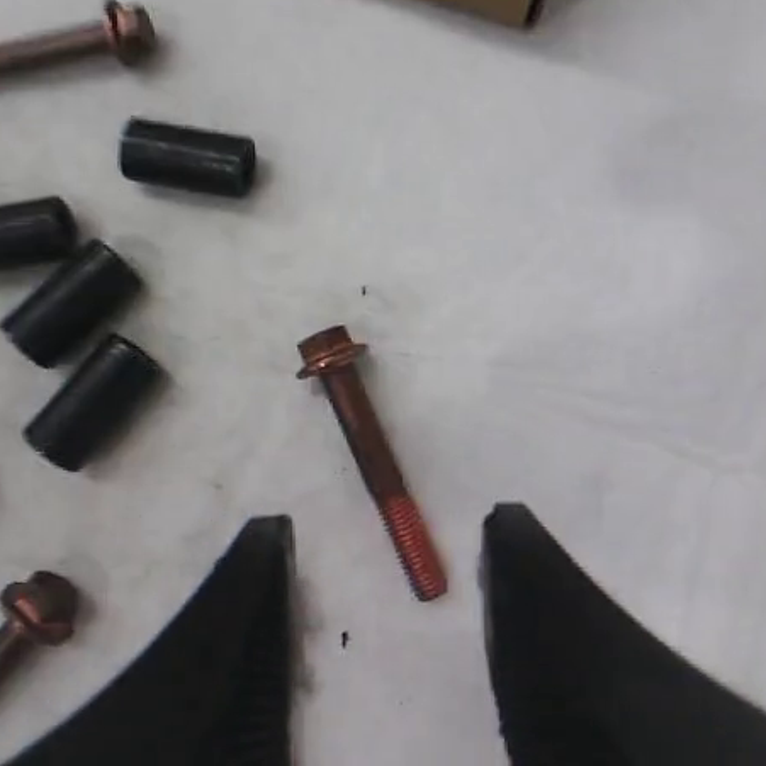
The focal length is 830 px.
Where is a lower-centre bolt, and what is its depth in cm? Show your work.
Pixel: (367, 457)
Edge pixels: (316, 333), (446, 576)
Size in the image = √((446 - 316)² + (576 - 333)²) = 276 px
Real size ≈ 6.4 cm
Distance from the camera = focal length × real size / size in the image = 830 × 6.4 / 276 = 19.2 cm
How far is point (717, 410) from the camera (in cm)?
20.1
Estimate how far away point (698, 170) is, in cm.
20.8
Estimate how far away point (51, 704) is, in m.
0.195
